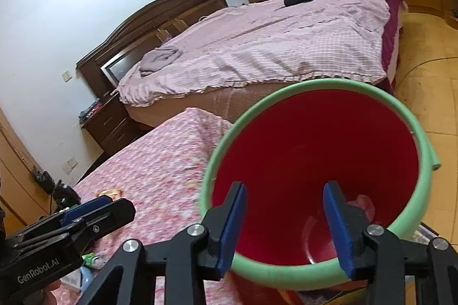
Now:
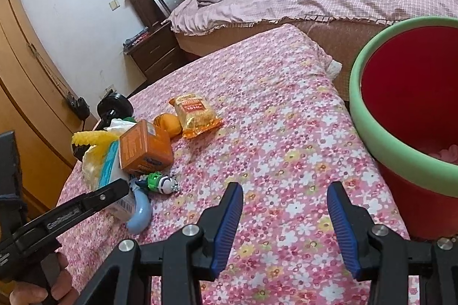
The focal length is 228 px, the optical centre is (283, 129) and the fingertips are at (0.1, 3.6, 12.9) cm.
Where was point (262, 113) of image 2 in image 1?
[151, 207]
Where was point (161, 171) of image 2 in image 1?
[94, 253]
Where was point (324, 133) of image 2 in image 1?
[181, 226]
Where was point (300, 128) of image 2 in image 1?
[168, 221]
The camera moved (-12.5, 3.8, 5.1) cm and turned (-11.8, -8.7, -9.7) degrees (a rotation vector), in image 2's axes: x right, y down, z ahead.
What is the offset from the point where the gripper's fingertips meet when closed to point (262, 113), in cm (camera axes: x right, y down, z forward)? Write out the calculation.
Same point in image 1: (151, 207)
Lens distortion: too large to triangulate
Depth ≈ 24.5 cm
Right of the camera = (x − centre x) × depth ÷ focal length = (262 − 283) × 24.5 ÷ 228 = -2.3 cm
Down from the camera = (y − centre y) × depth ÷ focal length = (113 − 129) × 24.5 ÷ 228 = -1.7 cm
Offset = (right, down, depth) − fingertips = (-2.3, -1.7, 24.5) − (0.1, 3.6, 12.9) = (-2.4, -5.3, 11.6) cm
Is that point where the fingertips would close? no
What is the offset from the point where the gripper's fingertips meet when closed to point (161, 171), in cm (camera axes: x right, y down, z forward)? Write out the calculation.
Same point in image 1: (94, 253)
Lens distortion: too large to triangulate
Depth ≈ 23.4 cm
Right of the camera ≈ -14.1 cm
Down from the camera ≈ 4.9 cm
Offset = (right, down, depth) − fingertips = (-14.1, 4.9, 23.4) − (0.1, 3.6, 12.9) = (-14.2, 1.3, 10.5) cm
Is that point where the fingertips would close? no
